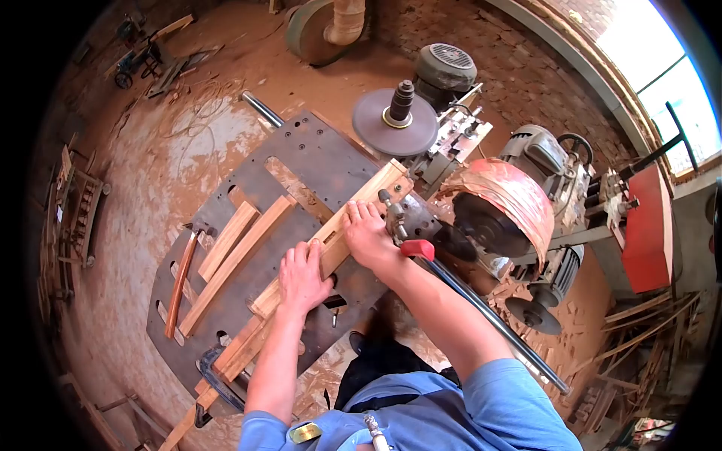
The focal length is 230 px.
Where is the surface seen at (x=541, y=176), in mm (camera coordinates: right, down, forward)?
(349, -117, 400)

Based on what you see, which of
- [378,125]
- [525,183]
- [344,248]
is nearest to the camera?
[525,183]

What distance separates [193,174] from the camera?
1.257 metres

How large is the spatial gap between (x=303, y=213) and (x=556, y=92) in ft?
5.485

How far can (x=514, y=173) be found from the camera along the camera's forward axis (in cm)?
34.3

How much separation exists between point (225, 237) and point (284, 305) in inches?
9.24

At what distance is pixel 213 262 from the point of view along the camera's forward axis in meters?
0.451

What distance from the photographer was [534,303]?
611mm

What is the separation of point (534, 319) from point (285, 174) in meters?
0.862

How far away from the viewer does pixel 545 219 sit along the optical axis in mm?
330

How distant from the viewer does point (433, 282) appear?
337 millimetres

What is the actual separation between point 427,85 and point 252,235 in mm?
724

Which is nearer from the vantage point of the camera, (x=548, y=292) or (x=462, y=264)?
(x=548, y=292)

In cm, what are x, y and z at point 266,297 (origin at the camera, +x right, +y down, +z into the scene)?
(-25.0, 14.8, 45.1)

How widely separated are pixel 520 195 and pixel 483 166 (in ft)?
0.300

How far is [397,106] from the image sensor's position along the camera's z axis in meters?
0.521

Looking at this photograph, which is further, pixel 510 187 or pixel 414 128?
pixel 414 128

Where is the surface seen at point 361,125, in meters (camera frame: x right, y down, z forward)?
(-0.049, -0.279, 0.568)

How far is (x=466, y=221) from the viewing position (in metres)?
0.496

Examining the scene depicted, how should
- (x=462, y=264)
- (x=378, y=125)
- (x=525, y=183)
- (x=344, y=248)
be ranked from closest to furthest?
(x=525, y=183) → (x=344, y=248) → (x=378, y=125) → (x=462, y=264)

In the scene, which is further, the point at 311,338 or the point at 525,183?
the point at 311,338

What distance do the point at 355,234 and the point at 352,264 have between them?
11.4cm

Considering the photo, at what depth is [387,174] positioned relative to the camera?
0.538m
